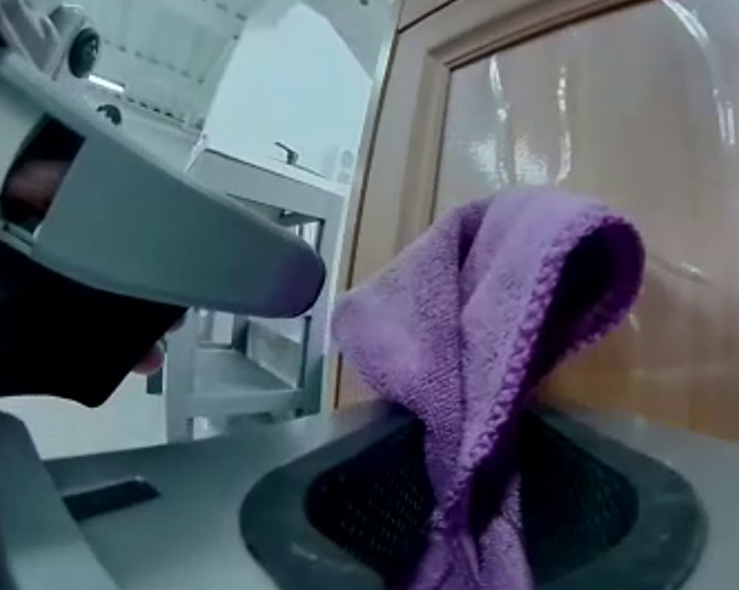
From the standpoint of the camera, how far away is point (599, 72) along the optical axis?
9.2 centimetres

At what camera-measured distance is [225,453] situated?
0.245 feet

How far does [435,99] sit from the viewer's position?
0.543ft

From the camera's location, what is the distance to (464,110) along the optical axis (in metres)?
0.152

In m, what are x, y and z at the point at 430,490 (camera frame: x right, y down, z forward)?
(0.016, 0.063, 0.103)

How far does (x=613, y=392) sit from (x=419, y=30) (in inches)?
9.12

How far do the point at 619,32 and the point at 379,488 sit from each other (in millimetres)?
181

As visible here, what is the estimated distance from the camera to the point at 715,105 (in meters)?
0.059

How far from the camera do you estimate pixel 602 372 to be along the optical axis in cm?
9.4

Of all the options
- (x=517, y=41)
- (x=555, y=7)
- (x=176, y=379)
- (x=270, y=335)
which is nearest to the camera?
(x=555, y=7)

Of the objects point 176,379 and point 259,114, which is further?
point 259,114

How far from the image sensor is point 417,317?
0.337 ft

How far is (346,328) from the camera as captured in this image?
0.118 m

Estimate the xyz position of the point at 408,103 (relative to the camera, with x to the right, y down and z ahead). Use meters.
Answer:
(0.018, -0.111, 0.178)

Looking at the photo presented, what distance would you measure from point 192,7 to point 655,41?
3994 millimetres

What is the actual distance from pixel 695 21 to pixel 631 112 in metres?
0.048

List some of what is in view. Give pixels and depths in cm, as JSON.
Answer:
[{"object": "cloth", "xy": [481, 323], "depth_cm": 9.0}]
